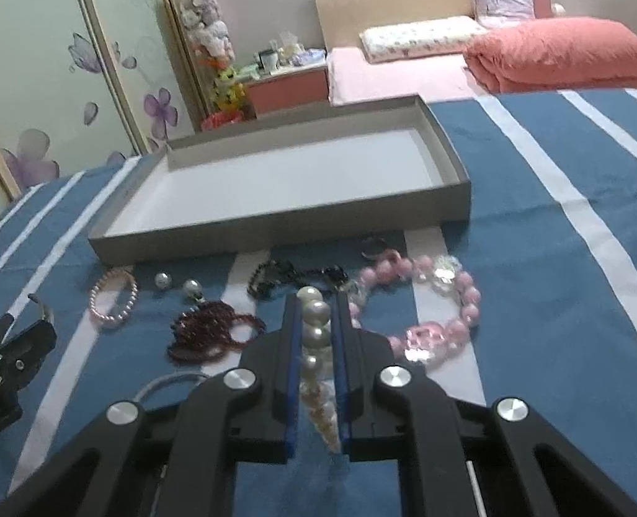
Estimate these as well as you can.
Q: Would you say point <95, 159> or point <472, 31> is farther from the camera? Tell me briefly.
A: Point <472, 31>.
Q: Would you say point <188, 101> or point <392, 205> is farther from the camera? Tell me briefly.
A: Point <188, 101>.
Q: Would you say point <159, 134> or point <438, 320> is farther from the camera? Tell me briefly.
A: Point <159, 134>.
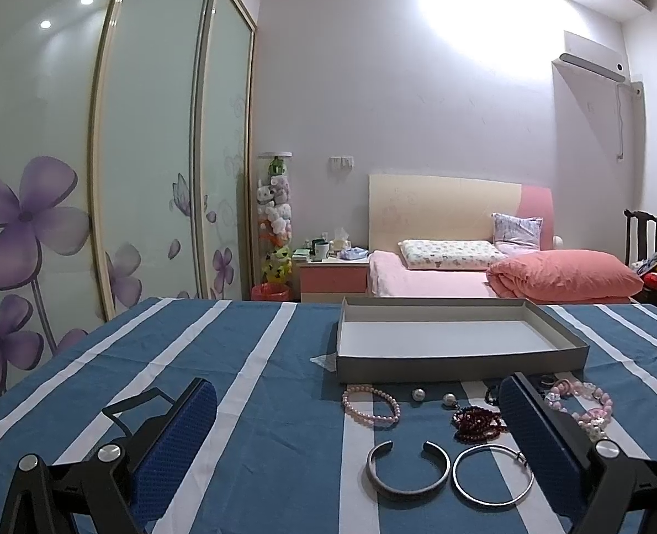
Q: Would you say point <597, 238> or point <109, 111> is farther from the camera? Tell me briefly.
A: Point <597, 238>.
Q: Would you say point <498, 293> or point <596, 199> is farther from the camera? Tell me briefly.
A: Point <596, 199>.
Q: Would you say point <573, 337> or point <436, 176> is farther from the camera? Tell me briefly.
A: Point <436, 176>.
